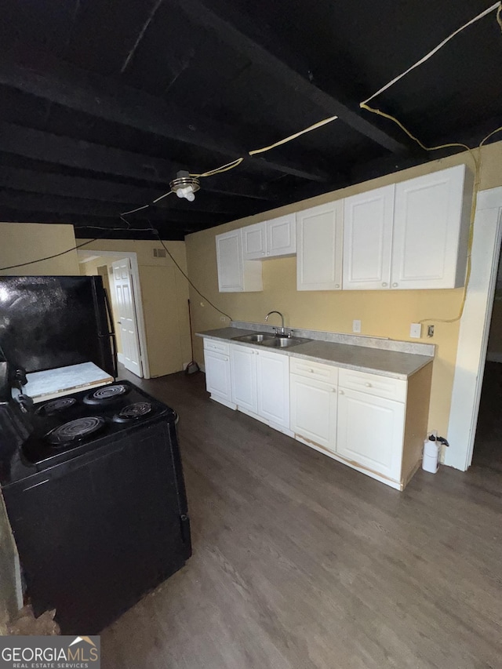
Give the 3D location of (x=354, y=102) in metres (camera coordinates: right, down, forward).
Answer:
(0.53, -1.20, 1.47)

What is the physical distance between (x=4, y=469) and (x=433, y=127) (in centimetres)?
295

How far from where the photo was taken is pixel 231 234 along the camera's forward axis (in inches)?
136

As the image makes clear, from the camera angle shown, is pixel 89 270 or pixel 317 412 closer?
pixel 317 412

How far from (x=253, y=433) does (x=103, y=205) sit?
291 centimetres

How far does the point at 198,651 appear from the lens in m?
1.24

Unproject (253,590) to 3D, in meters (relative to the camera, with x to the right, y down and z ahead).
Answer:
(0.01, 1.33, 1.48)

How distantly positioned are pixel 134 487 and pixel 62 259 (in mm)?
2977

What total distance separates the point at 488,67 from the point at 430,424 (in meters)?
2.31

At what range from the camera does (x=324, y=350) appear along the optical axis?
261 centimetres

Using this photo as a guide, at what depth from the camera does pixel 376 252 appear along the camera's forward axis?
221 centimetres

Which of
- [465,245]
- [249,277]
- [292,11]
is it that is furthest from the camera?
[249,277]

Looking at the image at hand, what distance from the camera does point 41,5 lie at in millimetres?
958

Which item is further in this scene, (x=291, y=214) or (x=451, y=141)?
(x=291, y=214)

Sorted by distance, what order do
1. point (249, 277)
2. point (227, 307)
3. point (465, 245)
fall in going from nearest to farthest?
point (465, 245)
point (249, 277)
point (227, 307)

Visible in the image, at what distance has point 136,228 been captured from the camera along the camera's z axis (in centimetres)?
407

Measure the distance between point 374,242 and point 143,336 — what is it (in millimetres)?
3735

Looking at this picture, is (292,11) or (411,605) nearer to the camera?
(292,11)

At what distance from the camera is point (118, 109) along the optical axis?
135 centimetres

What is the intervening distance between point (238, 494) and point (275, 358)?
3.99ft

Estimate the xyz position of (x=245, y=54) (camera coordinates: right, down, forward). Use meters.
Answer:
(-0.02, -1.04, 1.06)

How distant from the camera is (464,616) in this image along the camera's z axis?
4.37ft

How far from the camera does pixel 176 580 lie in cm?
155
